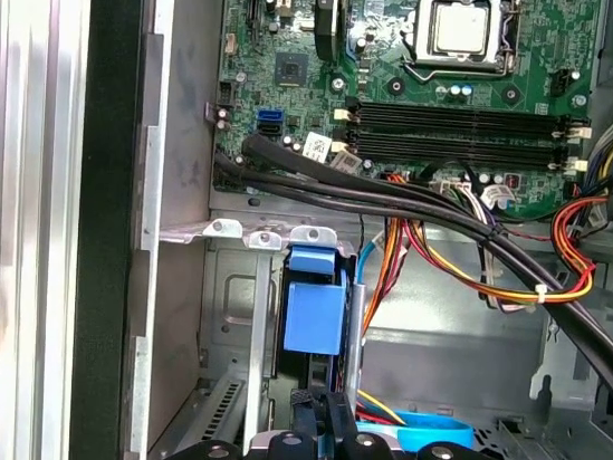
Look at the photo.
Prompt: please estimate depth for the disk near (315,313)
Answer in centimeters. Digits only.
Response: 16.5

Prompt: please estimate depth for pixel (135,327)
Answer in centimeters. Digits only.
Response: 15.7

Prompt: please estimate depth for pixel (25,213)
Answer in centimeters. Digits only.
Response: 33.5

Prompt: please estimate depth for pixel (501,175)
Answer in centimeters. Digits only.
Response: 29.1

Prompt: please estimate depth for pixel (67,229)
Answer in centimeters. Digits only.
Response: 33.5

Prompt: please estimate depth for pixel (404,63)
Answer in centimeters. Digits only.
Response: 29.4

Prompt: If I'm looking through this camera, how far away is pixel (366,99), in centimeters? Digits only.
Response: 29.8

